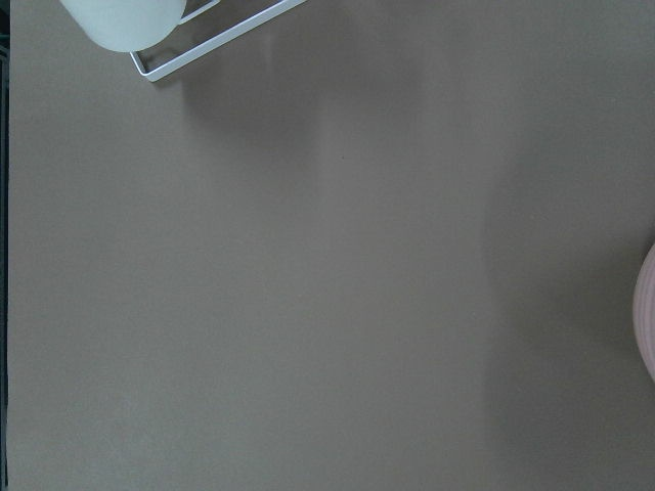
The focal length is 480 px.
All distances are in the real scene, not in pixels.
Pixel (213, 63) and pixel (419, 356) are 28.7 centimeters apart.
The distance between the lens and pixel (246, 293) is 38.6 centimeters.
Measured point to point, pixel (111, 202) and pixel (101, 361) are 13.2 centimeters apart.
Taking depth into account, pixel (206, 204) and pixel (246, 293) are 7.9 centimeters apart.
